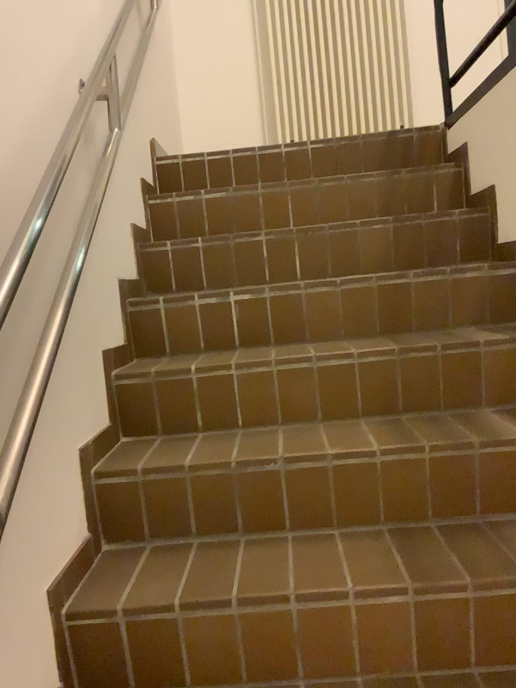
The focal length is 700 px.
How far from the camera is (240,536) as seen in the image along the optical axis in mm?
1535

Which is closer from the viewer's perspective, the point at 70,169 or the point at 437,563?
the point at 437,563

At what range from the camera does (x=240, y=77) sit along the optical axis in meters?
4.01

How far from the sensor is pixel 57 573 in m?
1.29

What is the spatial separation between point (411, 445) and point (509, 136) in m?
1.03

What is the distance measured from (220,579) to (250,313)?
93 cm

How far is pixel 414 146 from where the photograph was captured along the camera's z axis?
9.23ft

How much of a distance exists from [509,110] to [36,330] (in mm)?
1489

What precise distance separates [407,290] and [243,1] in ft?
8.74

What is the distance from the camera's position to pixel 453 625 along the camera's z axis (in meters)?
1.28

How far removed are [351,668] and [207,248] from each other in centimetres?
145

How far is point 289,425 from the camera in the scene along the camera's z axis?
1.77 m

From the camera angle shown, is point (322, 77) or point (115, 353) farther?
point (322, 77)

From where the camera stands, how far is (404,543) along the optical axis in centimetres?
142

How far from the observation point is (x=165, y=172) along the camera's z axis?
288 cm

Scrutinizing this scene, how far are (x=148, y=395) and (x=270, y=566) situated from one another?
0.63 m

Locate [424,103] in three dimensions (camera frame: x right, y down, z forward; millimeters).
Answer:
(921, -1331, 3875)

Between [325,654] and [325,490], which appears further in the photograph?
[325,490]

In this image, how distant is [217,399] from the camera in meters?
1.82

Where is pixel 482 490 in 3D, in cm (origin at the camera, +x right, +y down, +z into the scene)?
(49, 32, 153)

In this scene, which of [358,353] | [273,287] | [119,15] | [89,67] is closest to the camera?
[358,353]

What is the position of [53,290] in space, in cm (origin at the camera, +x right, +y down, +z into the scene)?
(-40, -10, 136)

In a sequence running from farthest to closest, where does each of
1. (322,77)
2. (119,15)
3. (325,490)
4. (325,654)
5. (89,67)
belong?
(322,77)
(119,15)
(89,67)
(325,490)
(325,654)
